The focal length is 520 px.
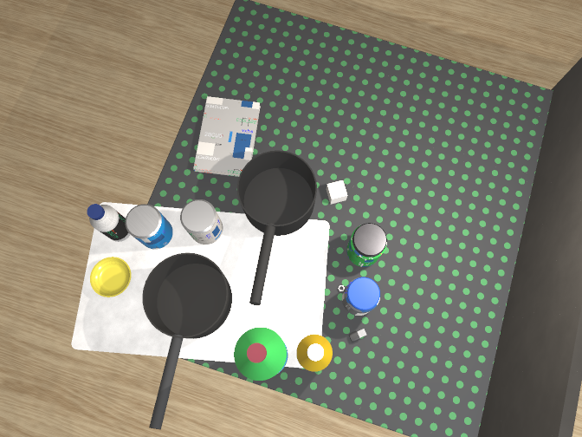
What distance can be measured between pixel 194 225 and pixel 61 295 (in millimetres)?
1009

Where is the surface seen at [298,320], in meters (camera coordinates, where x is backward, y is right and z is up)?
(-1.123, 0.016, -0.221)

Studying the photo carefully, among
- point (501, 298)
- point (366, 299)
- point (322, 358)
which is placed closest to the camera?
point (322, 358)

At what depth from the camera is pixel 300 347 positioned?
0.97 m

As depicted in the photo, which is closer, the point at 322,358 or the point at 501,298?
the point at 322,358

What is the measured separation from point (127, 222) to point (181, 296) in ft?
0.65

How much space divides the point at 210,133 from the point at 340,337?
556 millimetres

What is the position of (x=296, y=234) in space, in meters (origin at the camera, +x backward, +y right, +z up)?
(-1.174, 0.013, -0.036)

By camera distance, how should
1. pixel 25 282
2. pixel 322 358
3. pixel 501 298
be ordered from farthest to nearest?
pixel 25 282 > pixel 501 298 > pixel 322 358

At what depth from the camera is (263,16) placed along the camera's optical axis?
1.33 metres

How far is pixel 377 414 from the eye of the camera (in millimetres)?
1072

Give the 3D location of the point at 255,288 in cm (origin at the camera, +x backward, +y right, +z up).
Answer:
(-102.3, -7.0, -13.7)

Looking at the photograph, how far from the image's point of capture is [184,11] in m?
2.14

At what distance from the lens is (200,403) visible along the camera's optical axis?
1735mm

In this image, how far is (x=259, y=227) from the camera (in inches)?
44.87

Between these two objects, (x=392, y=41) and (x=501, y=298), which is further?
(x=392, y=41)

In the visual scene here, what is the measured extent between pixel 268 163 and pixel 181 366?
0.92 meters

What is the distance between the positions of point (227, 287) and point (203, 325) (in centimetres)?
12.9

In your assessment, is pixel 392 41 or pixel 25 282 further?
pixel 392 41

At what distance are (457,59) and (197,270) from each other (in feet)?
4.87

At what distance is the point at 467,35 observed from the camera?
2102 millimetres

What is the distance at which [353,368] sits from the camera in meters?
1.10

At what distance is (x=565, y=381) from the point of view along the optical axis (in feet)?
2.56
